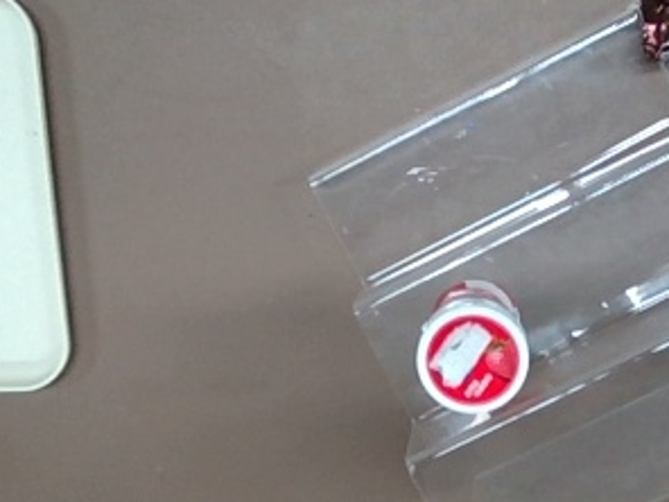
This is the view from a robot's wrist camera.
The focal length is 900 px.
Question: Need depth of the surface at 157,213 from the camera. Measure in centimeters. Spell it out.
Answer: fifty-nine centimetres

Question: camera to the surface at 663,200 distance pls
Measure in centimeters. Spell it out.
Answer: fifty-three centimetres

Question: which of the surface at 633,66 and the surface at 145,288 does the camera see from farther away
Answer: the surface at 145,288

Question: what is distance of the surface at 322,193 to the camera
Measure in centimeters. Spell it out.
Answer: fifty-seven centimetres

Question: Along the viewing direction, how far away is the surface at 37,206 in centimeters? Spell it out.
Answer: sixty-one centimetres

